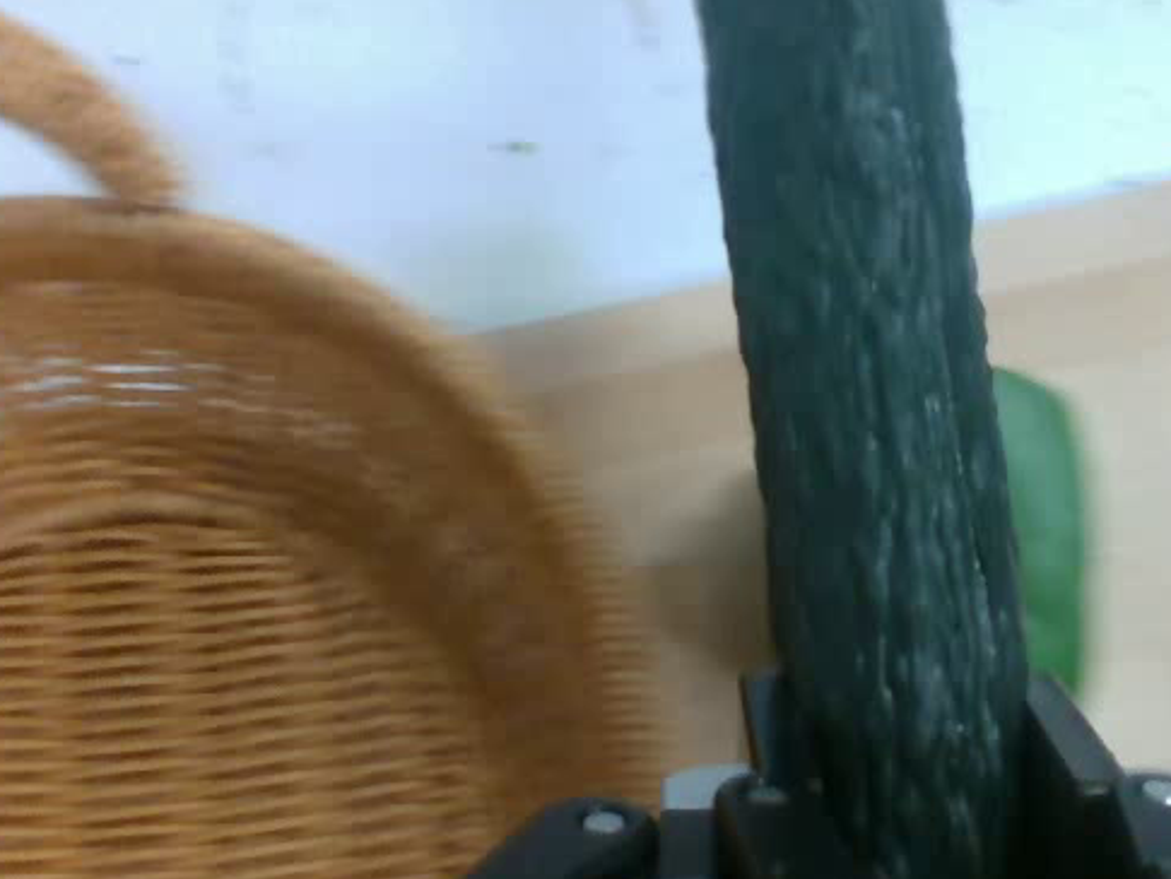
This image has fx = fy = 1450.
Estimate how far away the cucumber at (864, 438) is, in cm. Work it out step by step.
Physical span ≈ 2.7 cm
Edges: (757, 451), (996, 423)
Span in the image = √((996 - 757)² + (451 - 423)²) = 241 px
Distance from the camera = focal length × physical span / span in the image = 1450 × 2.7 / 241 = 16.2 cm
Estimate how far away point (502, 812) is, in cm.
32.2
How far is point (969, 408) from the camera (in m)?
0.161
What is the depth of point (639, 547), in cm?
34.5
